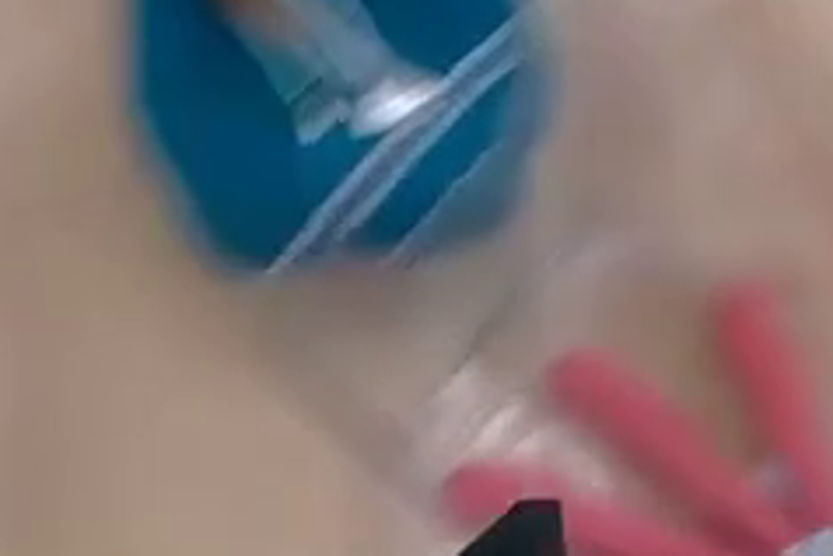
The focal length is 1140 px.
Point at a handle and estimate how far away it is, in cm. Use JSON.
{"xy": [596, 386], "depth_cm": 36.0}
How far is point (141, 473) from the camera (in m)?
0.341
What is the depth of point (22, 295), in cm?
37.2
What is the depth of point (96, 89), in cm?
42.5
